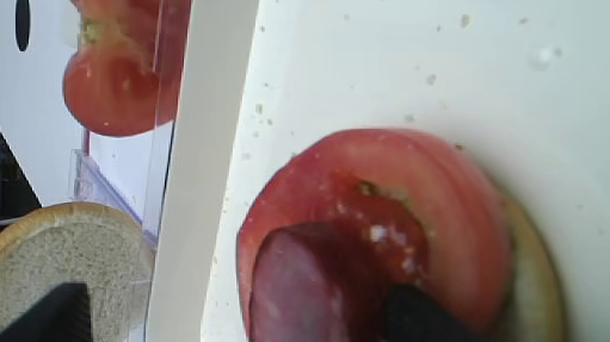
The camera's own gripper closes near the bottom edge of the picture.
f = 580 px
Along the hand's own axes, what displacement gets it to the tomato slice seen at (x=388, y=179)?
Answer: 3.5 cm to the right / 2.2 cm up / 2.6 cm forward
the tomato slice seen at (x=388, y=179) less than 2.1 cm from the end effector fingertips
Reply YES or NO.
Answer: NO
